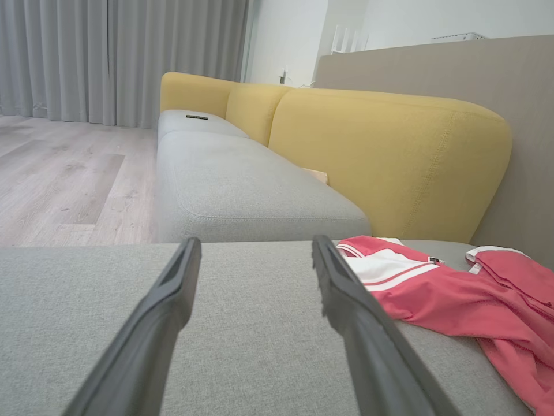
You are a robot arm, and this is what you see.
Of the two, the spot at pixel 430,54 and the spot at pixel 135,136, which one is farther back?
The spot at pixel 135,136

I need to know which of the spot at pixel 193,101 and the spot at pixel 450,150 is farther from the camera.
The spot at pixel 193,101

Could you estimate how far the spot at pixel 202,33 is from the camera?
325.3 centimeters

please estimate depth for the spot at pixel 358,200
95.8 centimeters

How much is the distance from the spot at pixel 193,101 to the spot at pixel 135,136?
74.8 centimeters

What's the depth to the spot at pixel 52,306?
25.3 centimeters

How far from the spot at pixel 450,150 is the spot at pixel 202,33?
339.8 centimeters

